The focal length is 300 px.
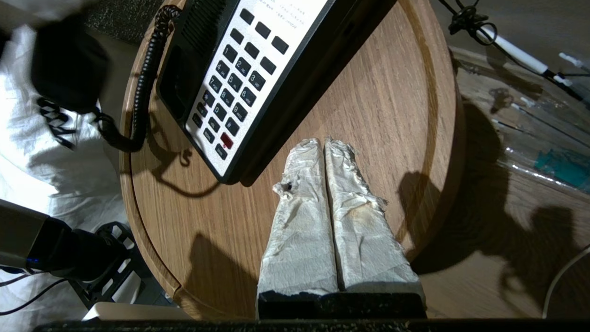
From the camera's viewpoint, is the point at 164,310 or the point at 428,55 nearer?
the point at 428,55

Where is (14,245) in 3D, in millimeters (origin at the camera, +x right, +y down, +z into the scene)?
(-413, 117, 442)

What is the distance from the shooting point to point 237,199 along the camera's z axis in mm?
295

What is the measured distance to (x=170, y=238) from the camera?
0.353m

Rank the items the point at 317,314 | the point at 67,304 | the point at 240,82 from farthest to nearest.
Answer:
the point at 67,304, the point at 240,82, the point at 317,314

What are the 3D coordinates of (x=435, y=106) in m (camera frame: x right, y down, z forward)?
(0.094, -0.040, 0.203)

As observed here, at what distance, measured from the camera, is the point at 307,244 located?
2.97 inches

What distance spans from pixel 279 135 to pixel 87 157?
1.627 ft

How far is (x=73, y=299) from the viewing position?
28.91 inches

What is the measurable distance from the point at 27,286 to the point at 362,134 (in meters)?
0.824

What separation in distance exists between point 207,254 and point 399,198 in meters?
0.208

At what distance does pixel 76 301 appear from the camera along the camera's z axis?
0.739 metres

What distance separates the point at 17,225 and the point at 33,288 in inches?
13.33

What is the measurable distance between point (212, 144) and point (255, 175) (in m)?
0.049

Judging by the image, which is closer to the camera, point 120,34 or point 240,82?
point 240,82

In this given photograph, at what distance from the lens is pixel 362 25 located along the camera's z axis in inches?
9.06

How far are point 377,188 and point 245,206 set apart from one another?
128 mm

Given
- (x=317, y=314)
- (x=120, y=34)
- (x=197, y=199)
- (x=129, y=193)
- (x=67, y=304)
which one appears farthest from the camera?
(x=67, y=304)

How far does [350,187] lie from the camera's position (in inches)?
3.68

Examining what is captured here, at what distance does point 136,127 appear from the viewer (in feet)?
1.252

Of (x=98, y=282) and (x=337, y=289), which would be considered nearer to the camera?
(x=337, y=289)

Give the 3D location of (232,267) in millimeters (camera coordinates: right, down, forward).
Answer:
(-62, 100, 297)

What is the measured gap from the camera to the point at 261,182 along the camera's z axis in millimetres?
279
